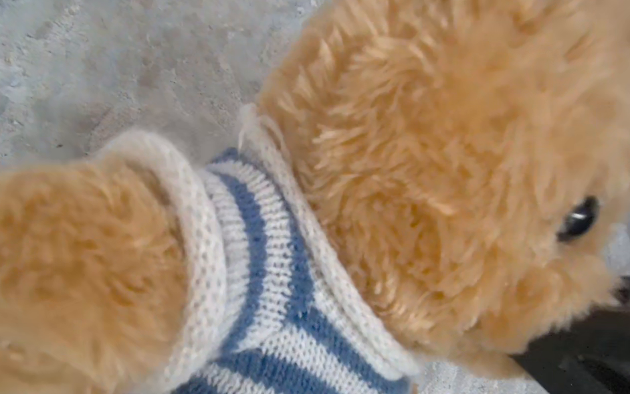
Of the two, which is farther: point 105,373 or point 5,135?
point 5,135

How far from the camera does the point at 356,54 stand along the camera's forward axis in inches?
4.25

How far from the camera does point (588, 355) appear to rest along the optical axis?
118 millimetres

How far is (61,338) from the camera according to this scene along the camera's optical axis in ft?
0.229

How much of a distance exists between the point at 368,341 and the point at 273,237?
36 millimetres

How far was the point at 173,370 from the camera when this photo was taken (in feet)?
0.268

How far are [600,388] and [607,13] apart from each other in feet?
0.277

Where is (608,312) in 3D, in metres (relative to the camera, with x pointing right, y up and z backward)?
(0.071, -0.028, -0.118)

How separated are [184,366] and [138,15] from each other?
221 mm

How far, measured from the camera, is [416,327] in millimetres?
109

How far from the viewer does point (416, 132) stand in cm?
10.5

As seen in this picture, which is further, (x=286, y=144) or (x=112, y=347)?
(x=286, y=144)

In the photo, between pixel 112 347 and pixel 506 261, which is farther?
pixel 506 261

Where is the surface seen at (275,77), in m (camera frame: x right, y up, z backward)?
(-0.011, 0.026, -0.119)

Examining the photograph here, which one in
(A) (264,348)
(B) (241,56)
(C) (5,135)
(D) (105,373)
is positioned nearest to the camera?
(D) (105,373)

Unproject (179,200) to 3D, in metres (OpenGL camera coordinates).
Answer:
(-0.027, -0.001, -0.085)

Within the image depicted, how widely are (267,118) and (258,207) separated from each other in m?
0.025

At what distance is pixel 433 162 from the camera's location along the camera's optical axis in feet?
0.342

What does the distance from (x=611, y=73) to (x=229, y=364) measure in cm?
9.9

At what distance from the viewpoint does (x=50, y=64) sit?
0.695ft

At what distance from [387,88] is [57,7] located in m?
0.196

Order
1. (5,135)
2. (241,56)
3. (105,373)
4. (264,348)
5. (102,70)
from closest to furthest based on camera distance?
(105,373) → (264,348) → (5,135) → (102,70) → (241,56)

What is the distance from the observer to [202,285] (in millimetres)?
82
